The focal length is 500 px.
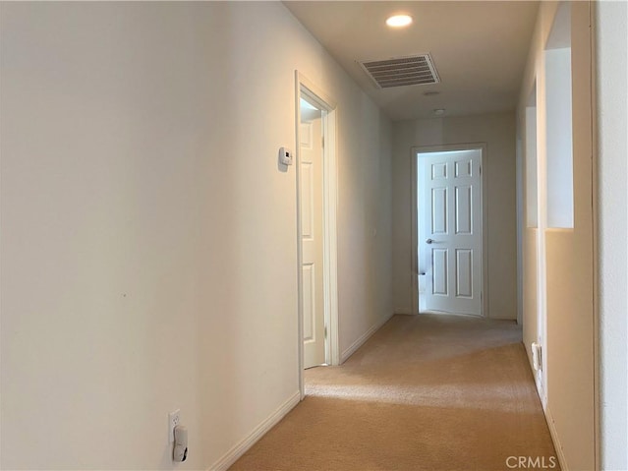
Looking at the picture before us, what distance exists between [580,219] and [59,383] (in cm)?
161

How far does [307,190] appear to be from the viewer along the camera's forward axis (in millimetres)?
3748

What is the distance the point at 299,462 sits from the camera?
2.21 m

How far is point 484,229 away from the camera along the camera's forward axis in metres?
5.72

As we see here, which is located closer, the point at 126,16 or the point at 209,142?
the point at 126,16

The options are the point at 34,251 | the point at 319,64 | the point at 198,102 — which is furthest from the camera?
the point at 319,64

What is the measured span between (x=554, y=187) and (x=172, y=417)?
207 cm

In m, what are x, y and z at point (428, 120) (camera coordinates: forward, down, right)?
(5.87, -1.36, 1.35)

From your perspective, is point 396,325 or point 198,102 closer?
point 198,102

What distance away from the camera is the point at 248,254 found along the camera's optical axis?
7.79 ft

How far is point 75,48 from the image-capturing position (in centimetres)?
138

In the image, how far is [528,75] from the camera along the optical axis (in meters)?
3.58

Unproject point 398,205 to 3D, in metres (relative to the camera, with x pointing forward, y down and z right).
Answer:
(6.02, -0.37, 1.02)

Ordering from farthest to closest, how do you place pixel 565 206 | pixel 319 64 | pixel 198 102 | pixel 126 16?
pixel 319 64 > pixel 565 206 > pixel 198 102 > pixel 126 16

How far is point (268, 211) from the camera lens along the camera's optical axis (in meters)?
2.61

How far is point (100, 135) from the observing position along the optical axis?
4.82ft

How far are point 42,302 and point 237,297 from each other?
1.06 m

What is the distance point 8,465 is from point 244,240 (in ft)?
4.36

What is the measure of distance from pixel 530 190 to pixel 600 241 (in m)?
2.63

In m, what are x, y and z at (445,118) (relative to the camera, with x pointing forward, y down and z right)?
(5.81, -1.37, 1.54)

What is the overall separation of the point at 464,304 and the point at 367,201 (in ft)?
7.07

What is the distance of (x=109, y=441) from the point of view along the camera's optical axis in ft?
4.92

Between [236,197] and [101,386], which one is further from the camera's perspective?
[236,197]
